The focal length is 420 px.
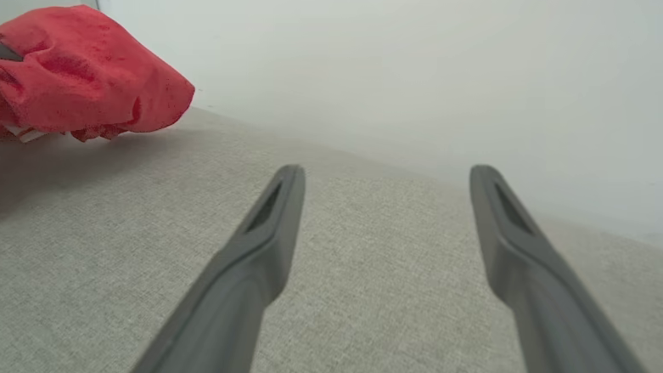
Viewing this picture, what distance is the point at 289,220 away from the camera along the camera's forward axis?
0.10 meters

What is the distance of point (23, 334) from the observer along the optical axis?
0.23 meters

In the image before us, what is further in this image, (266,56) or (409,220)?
(266,56)

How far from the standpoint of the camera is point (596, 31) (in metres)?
0.41

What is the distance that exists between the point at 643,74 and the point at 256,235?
0.49 m

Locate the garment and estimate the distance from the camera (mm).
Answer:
(69,76), 323 mm

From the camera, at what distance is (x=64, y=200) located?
1.106 ft

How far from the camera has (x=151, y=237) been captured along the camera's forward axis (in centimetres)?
29.8

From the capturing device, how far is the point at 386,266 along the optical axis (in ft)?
0.89

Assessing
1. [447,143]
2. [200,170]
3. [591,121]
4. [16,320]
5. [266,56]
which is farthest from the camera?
[266,56]

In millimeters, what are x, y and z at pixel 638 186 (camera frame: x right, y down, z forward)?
(366, 2, 449)

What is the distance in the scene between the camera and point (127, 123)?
1.247 feet

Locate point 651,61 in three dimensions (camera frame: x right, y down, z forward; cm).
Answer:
(34.3, -13.3, 39.0)

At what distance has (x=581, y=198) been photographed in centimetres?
49.2

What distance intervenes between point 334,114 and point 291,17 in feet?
0.53

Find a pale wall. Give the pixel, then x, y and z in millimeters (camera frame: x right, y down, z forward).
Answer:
(519, 21), at (220, -194, 448)

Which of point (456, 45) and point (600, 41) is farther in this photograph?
point (456, 45)

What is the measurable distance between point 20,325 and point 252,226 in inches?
8.43

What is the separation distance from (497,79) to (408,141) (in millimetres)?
158
